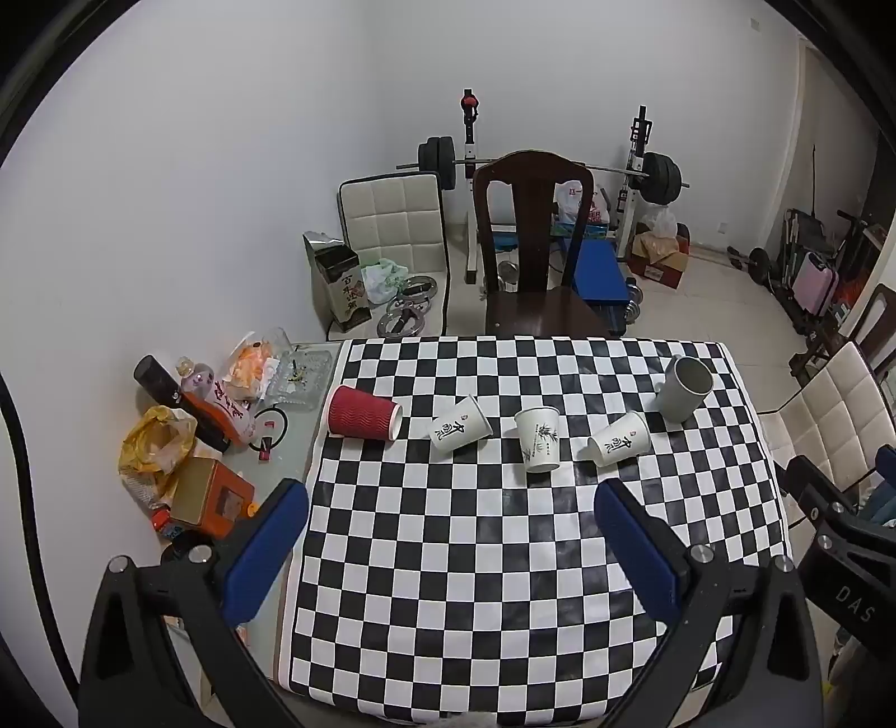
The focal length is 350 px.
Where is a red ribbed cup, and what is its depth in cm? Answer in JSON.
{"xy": [363, 421], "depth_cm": 53.1}
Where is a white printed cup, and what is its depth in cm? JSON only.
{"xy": [461, 433], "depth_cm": 51.5}
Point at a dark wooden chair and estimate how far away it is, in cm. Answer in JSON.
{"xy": [532, 247], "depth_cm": 115.1}
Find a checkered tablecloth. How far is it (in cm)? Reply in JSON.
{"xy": [448, 560], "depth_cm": 44.2}
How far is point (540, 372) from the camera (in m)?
0.636
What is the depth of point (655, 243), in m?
1.764
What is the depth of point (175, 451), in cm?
41.8
